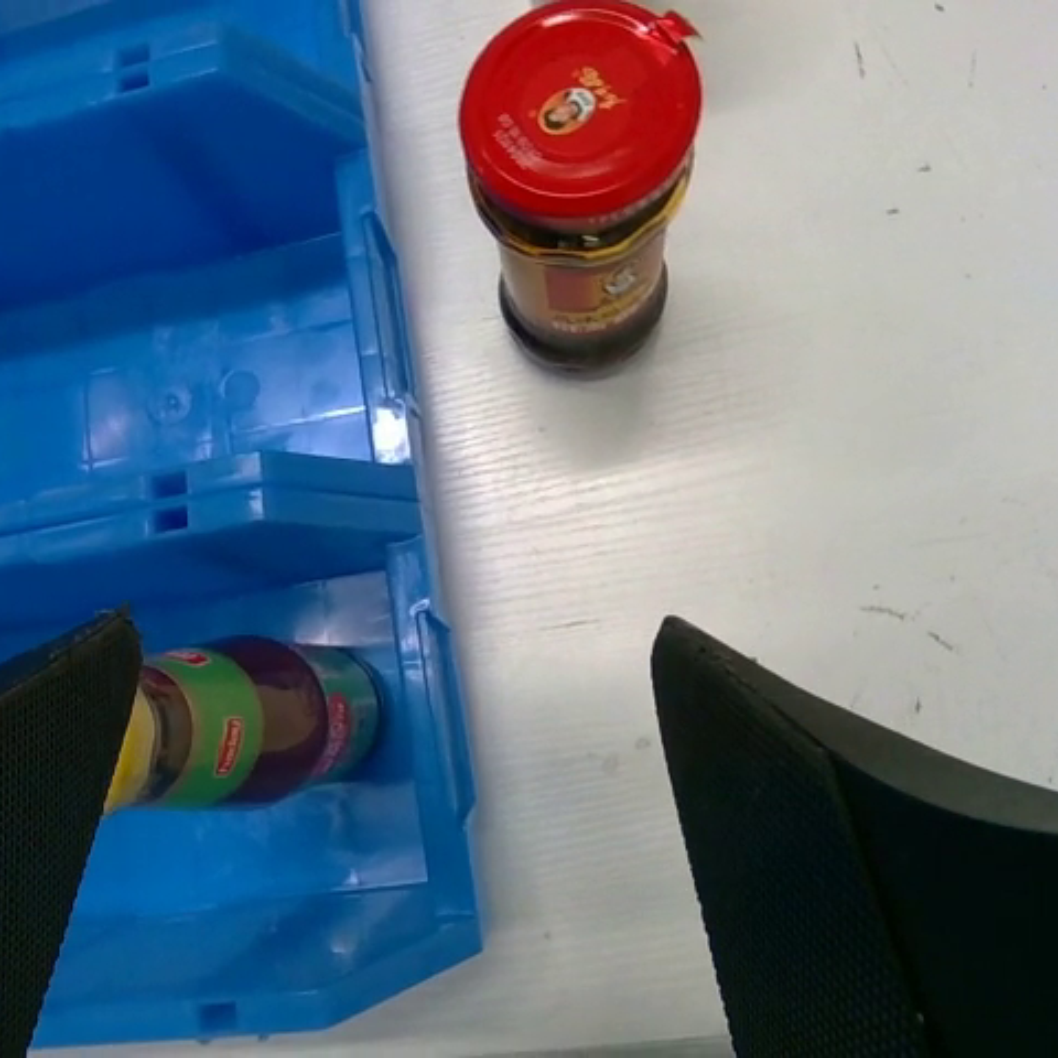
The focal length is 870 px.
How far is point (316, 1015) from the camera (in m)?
0.230
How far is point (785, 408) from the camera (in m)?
0.341
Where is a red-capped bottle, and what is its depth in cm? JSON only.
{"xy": [580, 188], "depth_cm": 22.8}
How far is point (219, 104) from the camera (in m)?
0.295
